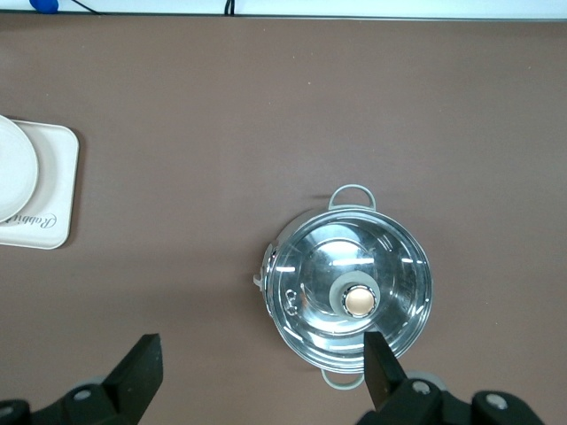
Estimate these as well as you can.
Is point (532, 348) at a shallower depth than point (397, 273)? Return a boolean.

False

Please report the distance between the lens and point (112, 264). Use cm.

62 centimetres.

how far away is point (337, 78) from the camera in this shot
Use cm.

62 centimetres.

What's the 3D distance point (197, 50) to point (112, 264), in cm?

42 centimetres.

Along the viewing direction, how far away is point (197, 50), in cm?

62 centimetres.

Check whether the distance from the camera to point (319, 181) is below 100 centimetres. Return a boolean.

True

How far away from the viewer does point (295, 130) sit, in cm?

62 centimetres.

